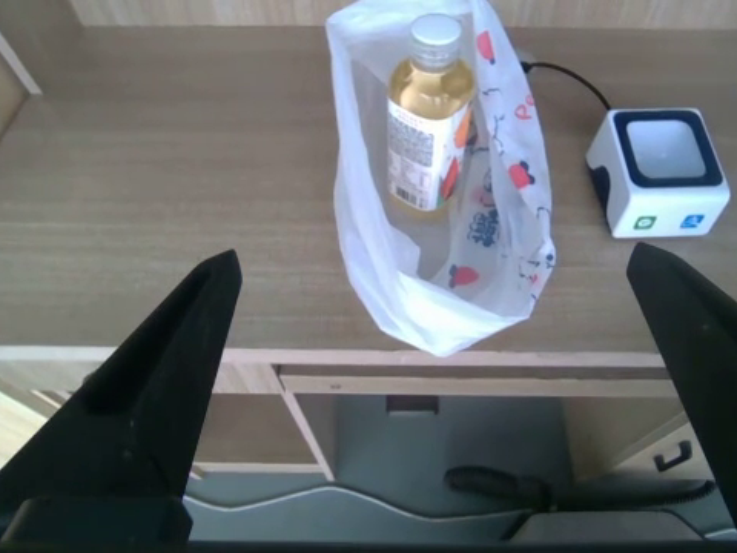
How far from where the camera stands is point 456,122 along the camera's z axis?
1.329 feet

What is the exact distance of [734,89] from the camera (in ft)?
1.988

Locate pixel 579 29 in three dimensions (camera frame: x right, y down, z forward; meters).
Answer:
(0.287, -0.335, 0.679)

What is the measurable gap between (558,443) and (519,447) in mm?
85

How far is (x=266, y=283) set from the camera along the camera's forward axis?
0.460m

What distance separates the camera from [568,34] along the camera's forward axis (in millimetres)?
673

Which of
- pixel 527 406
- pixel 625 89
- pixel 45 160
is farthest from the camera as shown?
pixel 527 406

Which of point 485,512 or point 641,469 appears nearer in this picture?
point 641,469

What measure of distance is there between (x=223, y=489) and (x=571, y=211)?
89.3 centimetres

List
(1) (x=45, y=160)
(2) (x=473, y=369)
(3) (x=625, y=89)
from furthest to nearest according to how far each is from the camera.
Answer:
(3) (x=625, y=89)
(1) (x=45, y=160)
(2) (x=473, y=369)

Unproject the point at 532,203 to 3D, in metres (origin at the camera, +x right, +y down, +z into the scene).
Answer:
(0.140, -0.062, 0.428)

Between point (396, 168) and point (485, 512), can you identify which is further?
point (485, 512)

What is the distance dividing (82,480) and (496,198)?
17.19 inches

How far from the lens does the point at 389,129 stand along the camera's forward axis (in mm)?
432

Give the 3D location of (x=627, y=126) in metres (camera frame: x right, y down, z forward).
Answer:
(0.246, -0.142, 0.472)

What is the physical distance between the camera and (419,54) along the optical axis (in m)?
0.366

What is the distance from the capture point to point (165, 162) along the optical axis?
55.2 centimetres

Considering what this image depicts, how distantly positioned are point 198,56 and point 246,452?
0.696m

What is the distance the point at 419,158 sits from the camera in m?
0.431

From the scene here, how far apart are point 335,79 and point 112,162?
0.927ft

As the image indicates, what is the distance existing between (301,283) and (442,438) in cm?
75.3

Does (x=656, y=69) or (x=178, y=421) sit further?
(x=656, y=69)

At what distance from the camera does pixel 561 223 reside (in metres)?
0.492
